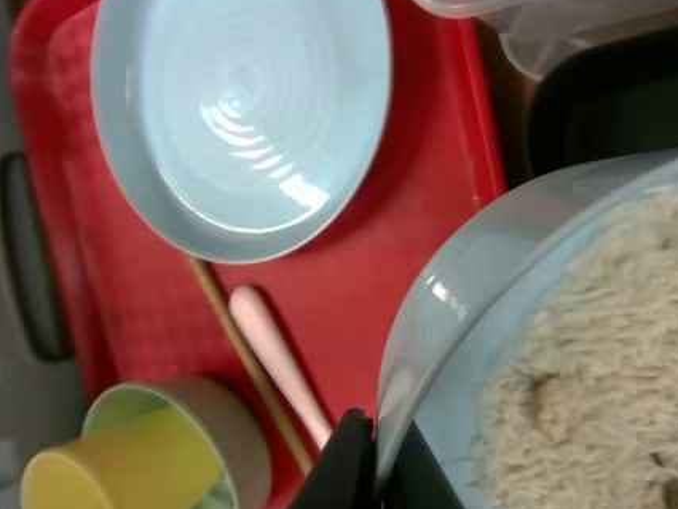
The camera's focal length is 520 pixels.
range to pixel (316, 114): 25.3 cm
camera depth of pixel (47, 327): 37.3 cm
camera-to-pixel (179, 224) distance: 30.0 cm
